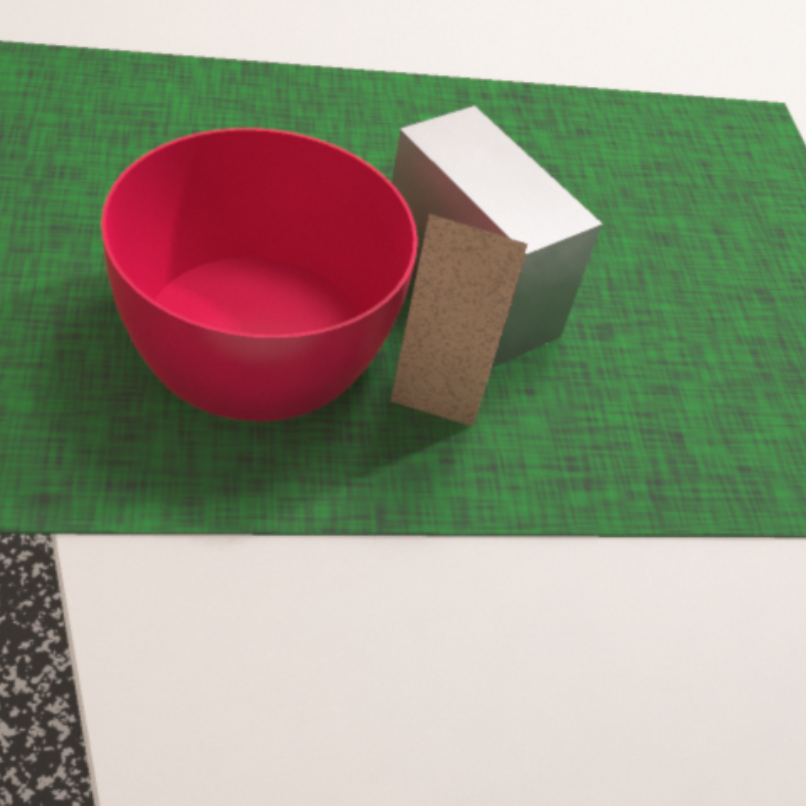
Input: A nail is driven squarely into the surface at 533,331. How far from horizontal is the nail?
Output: 0°
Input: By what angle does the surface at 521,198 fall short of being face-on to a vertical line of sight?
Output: 0°
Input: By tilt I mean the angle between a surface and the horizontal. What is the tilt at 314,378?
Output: 80°
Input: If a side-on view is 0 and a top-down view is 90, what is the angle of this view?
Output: 49°
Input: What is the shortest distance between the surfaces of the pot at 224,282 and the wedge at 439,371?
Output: 0.5 centimeters
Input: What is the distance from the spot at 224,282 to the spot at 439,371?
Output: 14.4 centimeters
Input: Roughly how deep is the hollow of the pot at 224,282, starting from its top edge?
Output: 7.8 centimeters
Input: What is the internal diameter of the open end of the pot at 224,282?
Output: 15.0 centimeters
